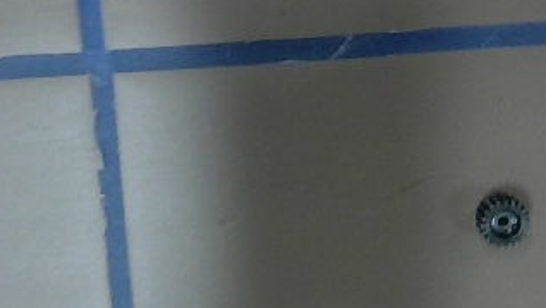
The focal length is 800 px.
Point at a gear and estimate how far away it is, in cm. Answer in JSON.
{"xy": [502, 214], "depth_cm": 34.4}
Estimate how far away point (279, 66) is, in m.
0.335
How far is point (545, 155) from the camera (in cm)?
34.2
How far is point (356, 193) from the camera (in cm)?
34.8
